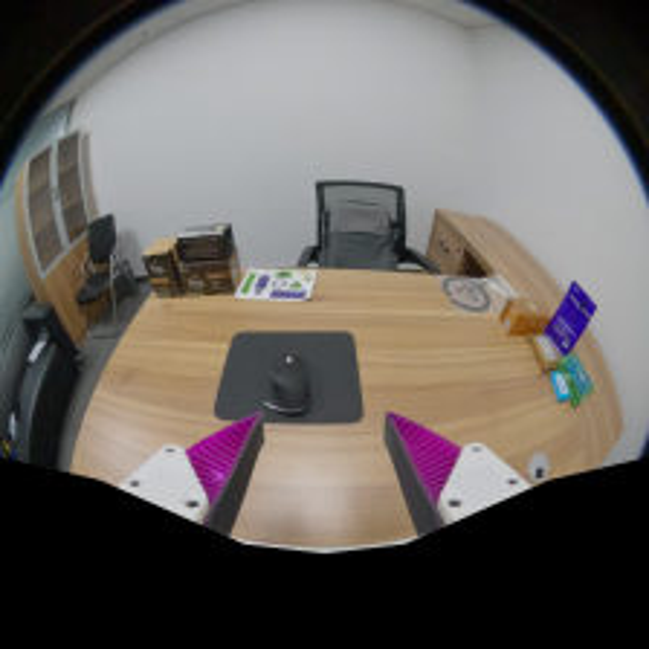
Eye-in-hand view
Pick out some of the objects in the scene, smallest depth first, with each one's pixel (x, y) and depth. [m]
- black computer mouse: [291, 392], 0.395 m
- black mouse pad: [331, 357], 0.488 m
- brown cardboard box: [520, 317], 0.495 m
- brown cardboard box: [160, 259], 0.531 m
- brown cardboard box: [198, 276], 0.586 m
- white and green paper: [262, 285], 0.664 m
- black chair: [360, 224], 1.006 m

